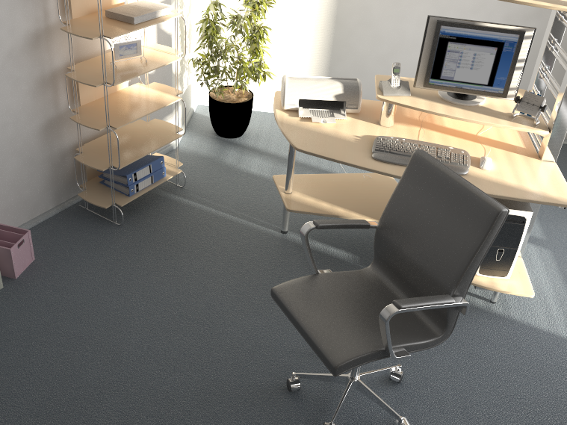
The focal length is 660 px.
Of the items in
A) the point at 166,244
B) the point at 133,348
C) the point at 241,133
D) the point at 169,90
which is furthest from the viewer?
the point at 241,133

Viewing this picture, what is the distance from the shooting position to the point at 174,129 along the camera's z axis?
13.6 ft

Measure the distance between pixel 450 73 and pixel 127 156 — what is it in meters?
1.84

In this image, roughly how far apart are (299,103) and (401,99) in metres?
0.55

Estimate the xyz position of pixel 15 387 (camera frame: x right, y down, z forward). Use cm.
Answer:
(-116, 76, 280)

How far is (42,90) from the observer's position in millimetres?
3550

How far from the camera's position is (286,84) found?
362cm

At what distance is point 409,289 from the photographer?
272cm

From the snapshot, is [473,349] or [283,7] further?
[283,7]

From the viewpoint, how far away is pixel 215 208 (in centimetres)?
412

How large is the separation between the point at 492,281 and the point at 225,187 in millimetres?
1771

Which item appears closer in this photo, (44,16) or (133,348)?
(133,348)

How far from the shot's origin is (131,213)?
4002mm

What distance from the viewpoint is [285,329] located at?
10.7ft

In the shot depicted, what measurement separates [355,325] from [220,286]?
3.76 feet

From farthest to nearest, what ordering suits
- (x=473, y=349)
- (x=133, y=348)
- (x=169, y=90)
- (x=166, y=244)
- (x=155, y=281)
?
(x=169, y=90)
(x=166, y=244)
(x=155, y=281)
(x=473, y=349)
(x=133, y=348)

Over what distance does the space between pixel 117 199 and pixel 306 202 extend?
1119 millimetres

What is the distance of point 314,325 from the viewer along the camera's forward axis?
2504 mm

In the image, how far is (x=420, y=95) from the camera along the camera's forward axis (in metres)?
3.58

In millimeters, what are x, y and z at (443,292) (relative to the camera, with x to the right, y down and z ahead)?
(596, 299, 2505)

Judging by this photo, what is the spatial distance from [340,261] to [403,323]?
117 centimetres

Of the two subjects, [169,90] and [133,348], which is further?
[169,90]

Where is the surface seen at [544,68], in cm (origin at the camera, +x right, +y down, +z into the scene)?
(139, -77, 362)
